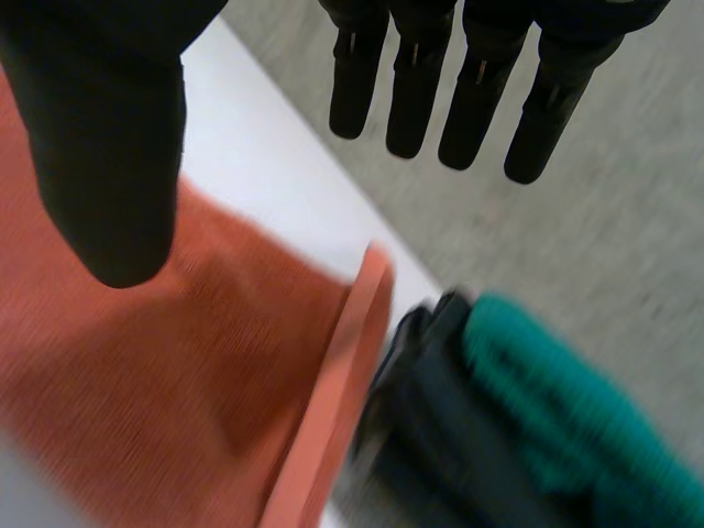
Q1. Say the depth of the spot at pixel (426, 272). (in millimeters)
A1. 645 millimeters.

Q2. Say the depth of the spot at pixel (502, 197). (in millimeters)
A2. 588 millimeters.

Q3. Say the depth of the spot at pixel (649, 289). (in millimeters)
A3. 547 millimeters.

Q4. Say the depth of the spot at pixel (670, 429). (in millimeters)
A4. 571 millimeters.

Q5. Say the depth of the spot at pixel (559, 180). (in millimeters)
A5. 559 millimeters.

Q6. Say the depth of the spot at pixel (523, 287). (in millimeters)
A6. 603 millimeters.

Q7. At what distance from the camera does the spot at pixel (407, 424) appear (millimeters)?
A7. 205 millimeters.

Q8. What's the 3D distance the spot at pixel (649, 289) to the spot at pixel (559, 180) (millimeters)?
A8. 179 millimeters.

